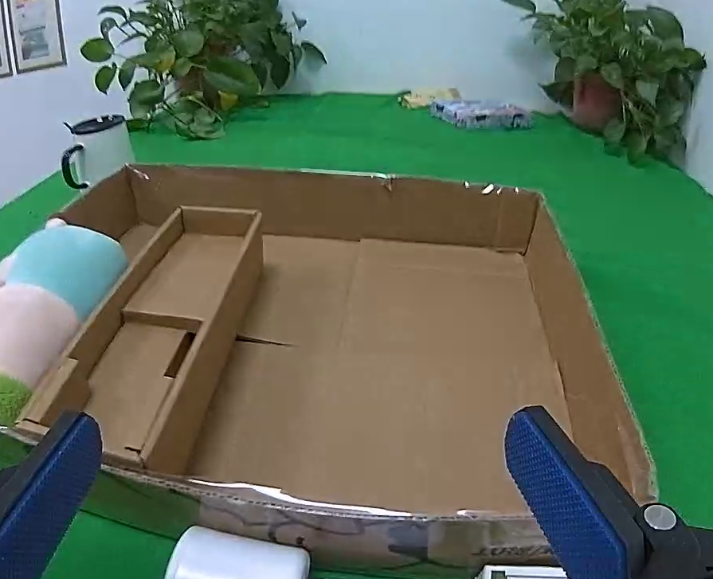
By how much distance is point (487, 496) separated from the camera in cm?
26.5

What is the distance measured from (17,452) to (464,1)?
122.9 centimetres

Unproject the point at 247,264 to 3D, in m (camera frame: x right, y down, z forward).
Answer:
(-0.086, -0.020, 0.381)

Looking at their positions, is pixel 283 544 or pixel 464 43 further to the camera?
pixel 464 43

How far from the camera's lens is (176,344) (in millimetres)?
312

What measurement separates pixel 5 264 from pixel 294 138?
0.65m

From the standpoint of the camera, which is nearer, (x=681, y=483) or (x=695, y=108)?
(x=681, y=483)

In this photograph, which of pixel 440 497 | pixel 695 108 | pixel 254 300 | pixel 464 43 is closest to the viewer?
pixel 440 497

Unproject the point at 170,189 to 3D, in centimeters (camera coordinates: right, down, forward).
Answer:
(-20.4, -11.1, 50.6)

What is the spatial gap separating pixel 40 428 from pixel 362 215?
0.36 m

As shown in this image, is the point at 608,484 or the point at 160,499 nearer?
the point at 608,484

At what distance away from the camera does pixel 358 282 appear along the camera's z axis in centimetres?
44.6

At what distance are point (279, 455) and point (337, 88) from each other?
1.10 metres

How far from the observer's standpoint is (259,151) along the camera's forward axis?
2.592 ft

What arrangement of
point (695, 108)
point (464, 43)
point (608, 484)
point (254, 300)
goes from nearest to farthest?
point (608, 484) < point (254, 300) < point (695, 108) < point (464, 43)

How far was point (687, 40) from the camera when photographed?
789 millimetres

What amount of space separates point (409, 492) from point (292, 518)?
0.317 feet

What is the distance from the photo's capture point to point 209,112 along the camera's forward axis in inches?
37.47

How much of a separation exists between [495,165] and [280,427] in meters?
0.60

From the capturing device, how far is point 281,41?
1.01 metres

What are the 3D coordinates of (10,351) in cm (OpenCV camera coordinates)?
(-19.8, 3.9, 23.1)

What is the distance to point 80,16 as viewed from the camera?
1127 millimetres

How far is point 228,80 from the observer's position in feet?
2.96
